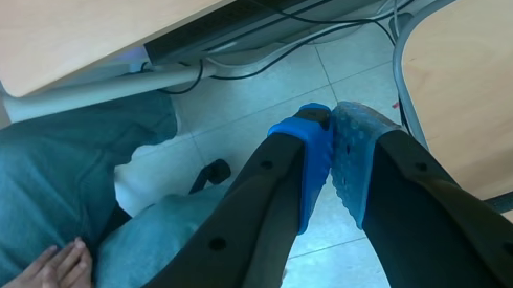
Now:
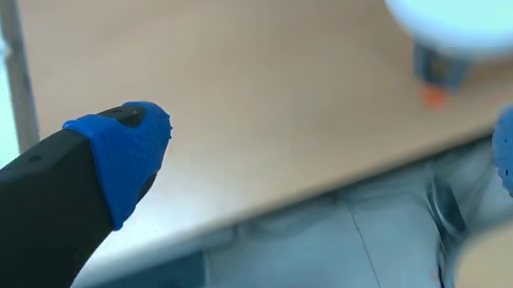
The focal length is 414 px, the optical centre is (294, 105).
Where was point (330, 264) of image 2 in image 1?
[297, 102]
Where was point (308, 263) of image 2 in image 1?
[276, 103]
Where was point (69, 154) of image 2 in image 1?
on the gripper
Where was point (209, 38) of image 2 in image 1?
out of view
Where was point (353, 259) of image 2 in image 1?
[319, 95]
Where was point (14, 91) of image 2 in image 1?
out of view
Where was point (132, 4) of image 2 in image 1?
out of view
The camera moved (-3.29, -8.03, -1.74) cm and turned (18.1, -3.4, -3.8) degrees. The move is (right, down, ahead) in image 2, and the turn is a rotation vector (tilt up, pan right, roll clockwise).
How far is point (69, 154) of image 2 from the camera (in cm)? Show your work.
In image 1: it moves with the camera, so can't triangulate
Estimated depth ≈ 7.8 cm
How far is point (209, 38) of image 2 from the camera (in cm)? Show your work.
In image 1: out of view, so can't triangulate
Estimated depth ≈ 50.6 cm
